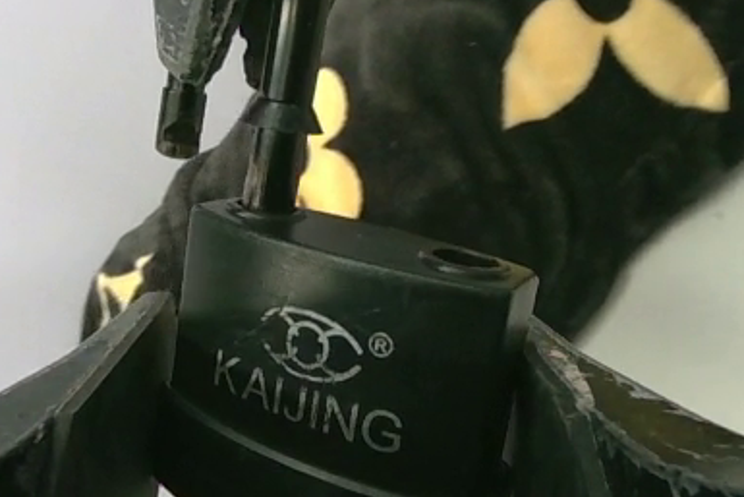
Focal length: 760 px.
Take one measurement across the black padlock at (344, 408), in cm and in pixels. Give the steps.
True size ≈ 5.3 cm
Edge pixels: (171, 382), (506, 433)
Size in pixels = √((506 − 171)² + (433 − 382)²) = 339 px
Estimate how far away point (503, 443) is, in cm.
11.4
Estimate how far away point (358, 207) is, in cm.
41.5
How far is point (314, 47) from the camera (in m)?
0.114
